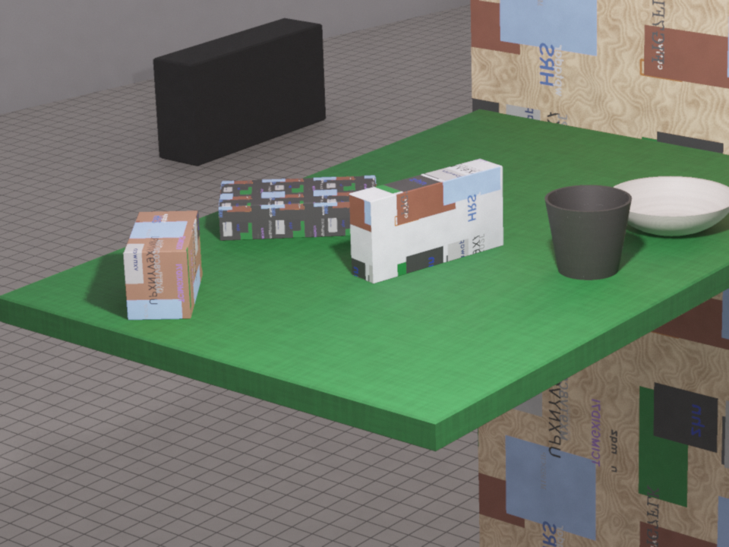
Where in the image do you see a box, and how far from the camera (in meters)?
(163, 265), 2.307 meters

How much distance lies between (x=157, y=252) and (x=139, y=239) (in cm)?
4.4

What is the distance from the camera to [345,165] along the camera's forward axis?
2.804 meters

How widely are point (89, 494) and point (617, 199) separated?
61.26 inches

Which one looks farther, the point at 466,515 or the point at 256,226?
the point at 466,515

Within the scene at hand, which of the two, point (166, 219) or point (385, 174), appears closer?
point (166, 219)

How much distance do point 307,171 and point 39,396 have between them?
1.385 m

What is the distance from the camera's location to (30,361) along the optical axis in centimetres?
429.5

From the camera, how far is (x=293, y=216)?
254.4 centimetres

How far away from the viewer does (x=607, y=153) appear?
9.230ft

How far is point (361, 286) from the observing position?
7.868 feet

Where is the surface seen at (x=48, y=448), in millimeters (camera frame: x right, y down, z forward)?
(-536, 297, 3915)

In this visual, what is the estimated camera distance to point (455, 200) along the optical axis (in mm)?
2446

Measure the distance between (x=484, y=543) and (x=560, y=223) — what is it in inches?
37.79

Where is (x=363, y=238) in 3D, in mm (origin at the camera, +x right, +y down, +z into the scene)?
(-1, -36, 2400)

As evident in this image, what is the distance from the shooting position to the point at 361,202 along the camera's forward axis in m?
2.388

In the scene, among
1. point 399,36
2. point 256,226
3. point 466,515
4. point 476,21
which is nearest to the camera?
point 256,226

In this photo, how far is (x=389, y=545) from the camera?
3531 mm
